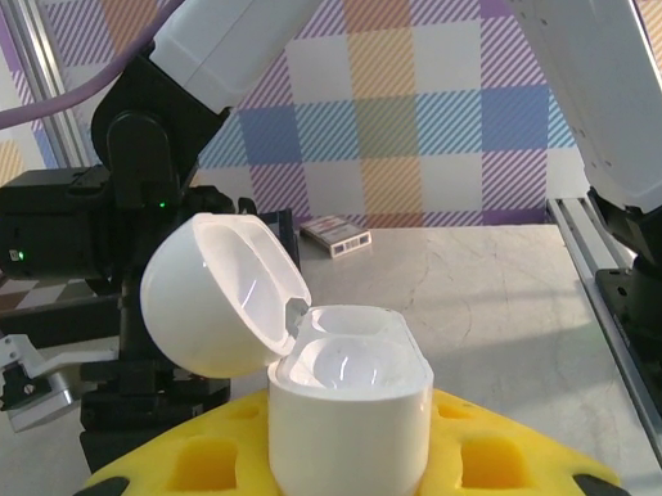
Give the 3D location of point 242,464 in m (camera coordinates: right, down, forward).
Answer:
(-0.011, 0.027, 0.064)

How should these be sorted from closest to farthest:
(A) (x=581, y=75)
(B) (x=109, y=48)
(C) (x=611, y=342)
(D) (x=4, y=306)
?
(A) (x=581, y=75)
(C) (x=611, y=342)
(D) (x=4, y=306)
(B) (x=109, y=48)

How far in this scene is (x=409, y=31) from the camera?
2.138ft

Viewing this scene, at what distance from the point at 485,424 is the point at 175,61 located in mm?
255

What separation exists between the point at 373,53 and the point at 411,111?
0.094 meters

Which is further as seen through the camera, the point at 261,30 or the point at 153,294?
the point at 261,30

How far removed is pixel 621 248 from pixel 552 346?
209 mm

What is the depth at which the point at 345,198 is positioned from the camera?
0.777 m

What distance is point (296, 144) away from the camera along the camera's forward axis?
755mm

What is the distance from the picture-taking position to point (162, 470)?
0.063m

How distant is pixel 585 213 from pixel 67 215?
60.5cm

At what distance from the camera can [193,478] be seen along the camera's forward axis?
6.8 cm

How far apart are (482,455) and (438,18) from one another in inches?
26.18

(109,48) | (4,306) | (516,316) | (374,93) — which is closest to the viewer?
(516,316)

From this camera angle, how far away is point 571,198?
0.702 metres

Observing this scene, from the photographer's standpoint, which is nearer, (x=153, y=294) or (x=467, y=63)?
(x=153, y=294)

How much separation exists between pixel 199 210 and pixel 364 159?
0.453m

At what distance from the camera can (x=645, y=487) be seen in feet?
1.000

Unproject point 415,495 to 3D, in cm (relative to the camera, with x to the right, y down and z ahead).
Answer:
(1.0, 3.0, 6.1)

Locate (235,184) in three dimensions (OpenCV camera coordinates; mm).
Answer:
(-151, -102, 806)

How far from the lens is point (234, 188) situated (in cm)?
80.9

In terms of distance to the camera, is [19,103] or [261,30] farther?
[19,103]

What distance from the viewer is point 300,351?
0.067 meters
